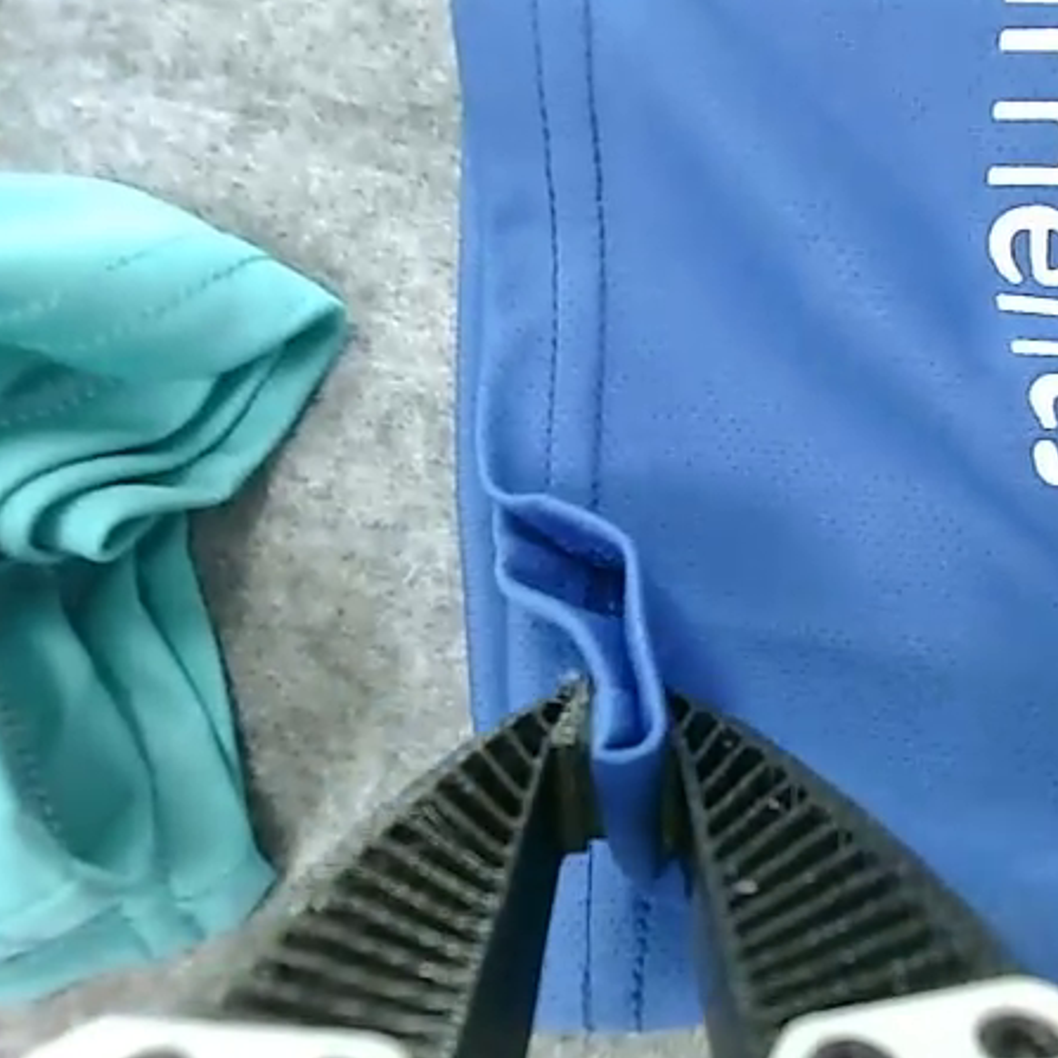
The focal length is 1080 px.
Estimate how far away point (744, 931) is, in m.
0.090
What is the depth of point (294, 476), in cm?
16.0
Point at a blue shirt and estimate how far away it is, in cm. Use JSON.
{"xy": [940, 446], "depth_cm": 14.5}
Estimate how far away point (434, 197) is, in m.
0.162
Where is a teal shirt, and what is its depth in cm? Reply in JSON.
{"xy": [86, 566], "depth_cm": 15.0}
